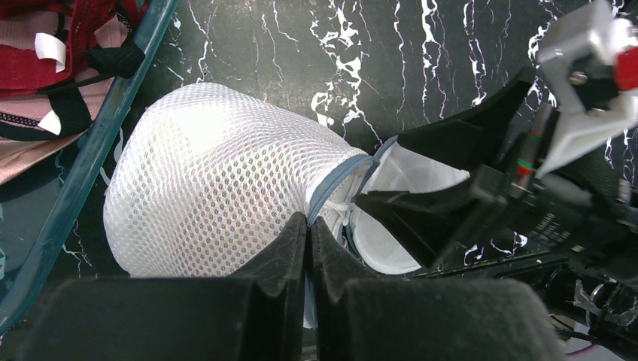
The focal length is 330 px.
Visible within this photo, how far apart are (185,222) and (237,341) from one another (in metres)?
0.159

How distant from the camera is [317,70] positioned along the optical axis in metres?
0.331

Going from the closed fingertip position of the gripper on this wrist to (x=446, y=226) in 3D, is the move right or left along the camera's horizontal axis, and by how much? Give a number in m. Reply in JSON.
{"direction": "right", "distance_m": 0.092}

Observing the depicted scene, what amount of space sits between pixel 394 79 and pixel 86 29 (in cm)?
27.8

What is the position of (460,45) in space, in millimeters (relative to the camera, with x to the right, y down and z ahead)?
(171, -160, 373)

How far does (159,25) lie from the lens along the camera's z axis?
0.708ft

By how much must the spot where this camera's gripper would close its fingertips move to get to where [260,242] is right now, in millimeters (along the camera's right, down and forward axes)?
(-24, 12, 14)

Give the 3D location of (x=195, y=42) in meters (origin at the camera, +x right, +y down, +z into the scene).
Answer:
(-0.108, -0.130, 0.299)

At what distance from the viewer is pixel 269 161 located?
16.3 cm

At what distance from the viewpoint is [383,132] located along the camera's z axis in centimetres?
35.6

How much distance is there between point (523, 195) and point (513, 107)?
0.085 meters

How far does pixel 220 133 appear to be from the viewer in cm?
18.9

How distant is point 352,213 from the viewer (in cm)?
31.3

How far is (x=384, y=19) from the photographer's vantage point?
34.5 cm

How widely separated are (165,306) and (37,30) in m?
0.280

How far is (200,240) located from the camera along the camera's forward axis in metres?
0.175

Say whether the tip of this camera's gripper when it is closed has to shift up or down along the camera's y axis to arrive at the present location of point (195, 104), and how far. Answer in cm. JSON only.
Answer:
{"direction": "up", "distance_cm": 7.0}

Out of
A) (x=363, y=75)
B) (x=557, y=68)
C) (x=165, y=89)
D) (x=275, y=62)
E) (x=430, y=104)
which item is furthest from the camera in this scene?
(x=430, y=104)

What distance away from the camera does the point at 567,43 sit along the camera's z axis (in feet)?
0.481

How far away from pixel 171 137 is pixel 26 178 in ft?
0.568

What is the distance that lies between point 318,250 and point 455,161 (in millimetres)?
225

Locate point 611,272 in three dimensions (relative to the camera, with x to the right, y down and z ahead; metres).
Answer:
(0.181, 0.054, 0.195)

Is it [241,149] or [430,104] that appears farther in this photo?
[430,104]

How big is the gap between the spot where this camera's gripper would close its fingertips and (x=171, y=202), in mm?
86

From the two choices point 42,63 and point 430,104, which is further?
point 430,104

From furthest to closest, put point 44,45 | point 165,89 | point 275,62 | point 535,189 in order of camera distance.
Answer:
point 275,62, point 165,89, point 44,45, point 535,189
